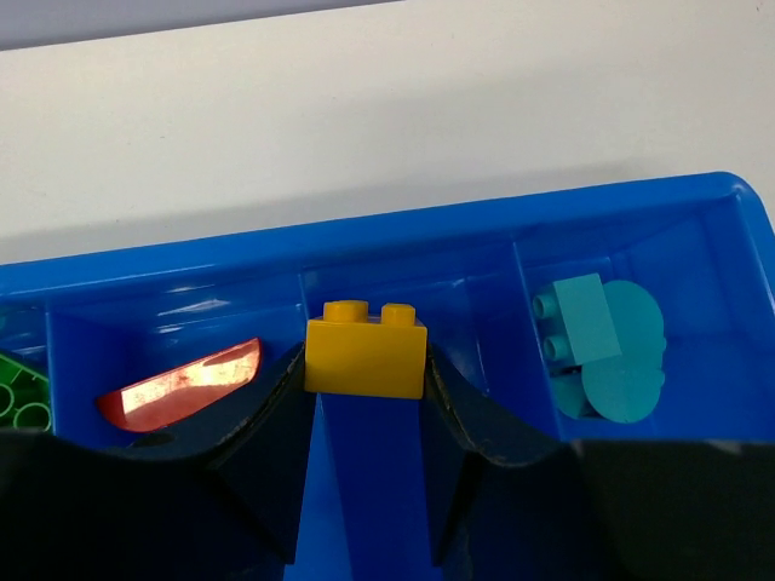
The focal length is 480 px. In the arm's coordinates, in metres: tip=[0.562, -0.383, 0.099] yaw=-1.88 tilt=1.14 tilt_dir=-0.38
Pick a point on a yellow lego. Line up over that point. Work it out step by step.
Yellow lego: at (363, 354)
Where the gripper would land: (367, 349)
Error right in the image: about -0.004 m
Error up in the image: about -0.005 m
Image right, in the arm's axes = (cos(yaw), sin(yaw)) = (cos(-1.88), sin(-1.88)) = (-0.304, -0.953)
Image up, in the arm's axes = (-sin(yaw), cos(yaw)) = (0.953, -0.304)
Move = error right * image right + error up * image up = -0.004 * (-0.304, -0.953) + (-0.005) * (0.953, -0.304) = (-0.004, 0.005) m
Target = tip + move = (0.562, -0.383) + (-0.004, 0.005) = (0.558, -0.378) m
Length of the move = sqrt((-0.004)^2 + 0.005^2) = 0.006 m
Lined up already (within 0.02 m)? 0.006 < 0.02, so yes
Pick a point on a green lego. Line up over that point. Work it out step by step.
Green lego: at (24, 390)
Where the gripper would land: (367, 349)
Error right in the image: about -0.126 m
Error up in the image: about -0.013 m
Image right, in the arm's axes = (cos(yaw), sin(yaw)) = (cos(-1.88), sin(-1.88)) = (-0.304, -0.953)
Image up, in the arm's axes = (-sin(yaw), cos(yaw)) = (0.953, -0.304)
Move = error right * image right + error up * image up = -0.126 * (-0.304, -0.953) + (-0.013) * (0.953, -0.304) = (0.026, 0.124) m
Target = tip + move = (0.562, -0.383) + (0.026, 0.124) = (0.588, -0.259) m
Length of the move = sqrt(0.026^2 + 0.124^2) = 0.127 m
Lined up already (within 0.02 m)? 0.127 >= 0.02, so no
